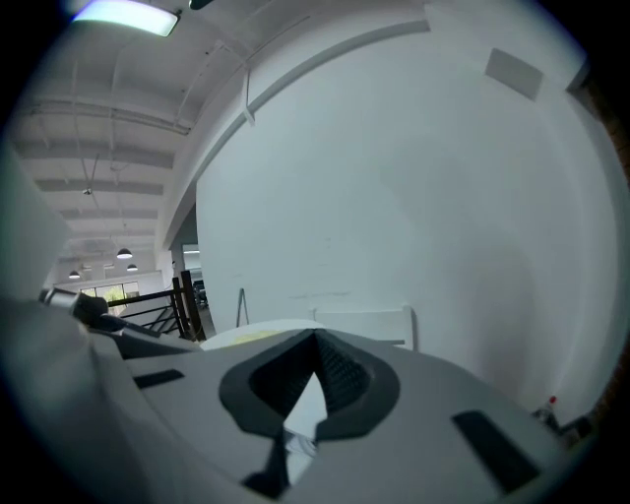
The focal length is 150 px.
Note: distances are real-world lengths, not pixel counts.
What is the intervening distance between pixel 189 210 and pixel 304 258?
224.5 cm

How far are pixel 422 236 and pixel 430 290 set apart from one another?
0.546 feet

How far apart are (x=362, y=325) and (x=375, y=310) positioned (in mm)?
66

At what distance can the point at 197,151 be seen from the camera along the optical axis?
45.50 inches

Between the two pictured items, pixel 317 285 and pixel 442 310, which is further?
pixel 317 285

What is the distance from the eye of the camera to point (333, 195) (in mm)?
525

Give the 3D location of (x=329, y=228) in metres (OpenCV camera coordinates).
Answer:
(0.046, -0.091, 0.541)

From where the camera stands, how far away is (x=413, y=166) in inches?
14.97

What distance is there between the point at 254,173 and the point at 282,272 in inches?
22.69

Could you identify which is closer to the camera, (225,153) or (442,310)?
(442,310)

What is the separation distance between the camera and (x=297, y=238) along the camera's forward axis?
2.024 ft

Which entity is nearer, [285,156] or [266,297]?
[285,156]

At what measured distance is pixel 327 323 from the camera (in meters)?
0.524

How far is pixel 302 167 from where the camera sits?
586 mm

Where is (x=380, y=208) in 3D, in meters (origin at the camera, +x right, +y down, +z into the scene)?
(0.205, -0.146, 0.446)

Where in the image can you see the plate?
[255, 335]

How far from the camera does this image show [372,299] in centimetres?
47.3

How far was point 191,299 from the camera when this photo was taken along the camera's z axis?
6.265ft
